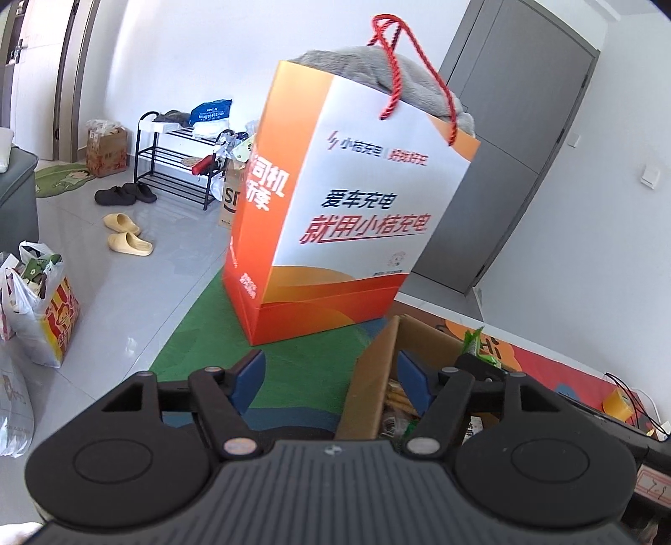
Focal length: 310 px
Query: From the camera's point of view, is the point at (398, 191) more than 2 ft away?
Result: No.
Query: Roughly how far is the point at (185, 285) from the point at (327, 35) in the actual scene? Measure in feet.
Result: That's roughly 4.9 ft.
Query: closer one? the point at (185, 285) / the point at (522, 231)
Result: The point at (185, 285) is closer.
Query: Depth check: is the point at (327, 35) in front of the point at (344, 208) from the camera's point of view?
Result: No.
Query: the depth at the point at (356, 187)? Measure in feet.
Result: Approximately 0.8 ft.
